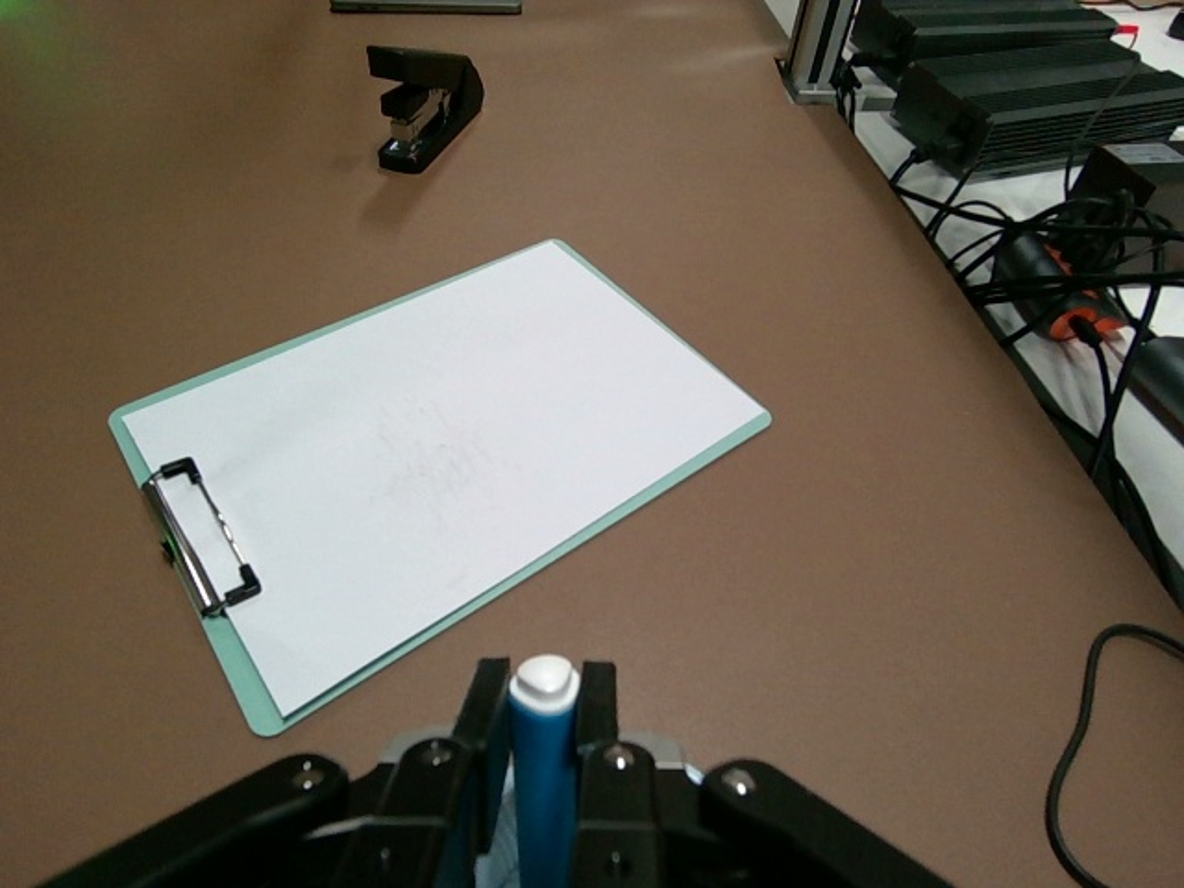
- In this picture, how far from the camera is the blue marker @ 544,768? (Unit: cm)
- 14 cm
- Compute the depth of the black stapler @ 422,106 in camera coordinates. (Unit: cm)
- 57 cm
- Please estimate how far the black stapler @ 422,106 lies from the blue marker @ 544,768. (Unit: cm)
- 56 cm
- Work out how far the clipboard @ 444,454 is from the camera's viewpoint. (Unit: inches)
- 15 in
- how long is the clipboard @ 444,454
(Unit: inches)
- 12 in
